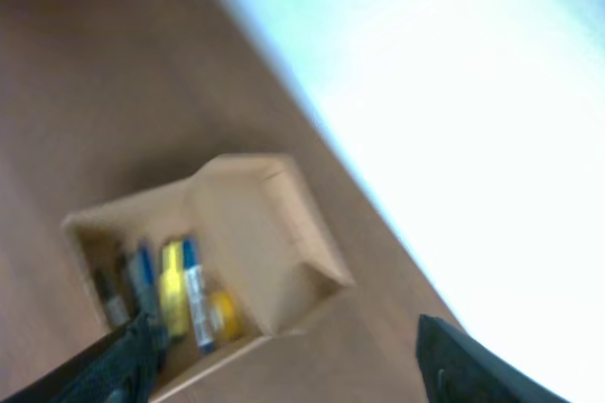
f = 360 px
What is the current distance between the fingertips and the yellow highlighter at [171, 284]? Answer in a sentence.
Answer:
The gap between the jaw tips and the yellow highlighter at [171, 284] is about 381 millimetres.
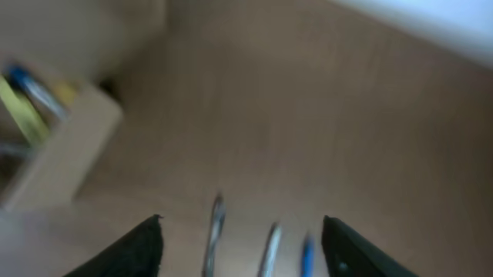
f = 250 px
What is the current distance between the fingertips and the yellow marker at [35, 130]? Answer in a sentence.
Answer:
The gap between the jaw tips and the yellow marker at [35, 130] is about 331 millimetres.
